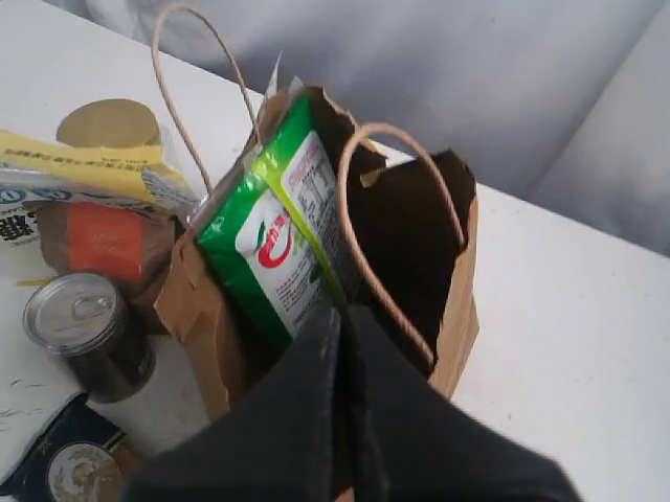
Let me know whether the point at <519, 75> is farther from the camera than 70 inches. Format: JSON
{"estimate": false}
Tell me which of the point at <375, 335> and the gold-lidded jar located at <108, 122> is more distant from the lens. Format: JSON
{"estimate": "gold-lidded jar located at <108, 122>"}
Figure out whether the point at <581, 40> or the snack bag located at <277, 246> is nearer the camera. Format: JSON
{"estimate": "snack bag located at <277, 246>"}
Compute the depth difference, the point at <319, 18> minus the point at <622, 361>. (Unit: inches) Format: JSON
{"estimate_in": 10.3}
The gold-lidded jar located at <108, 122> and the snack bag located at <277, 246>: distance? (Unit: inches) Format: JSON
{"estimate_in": 10.7}
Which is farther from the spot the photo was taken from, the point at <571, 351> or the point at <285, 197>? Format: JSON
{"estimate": "point at <571, 351>"}
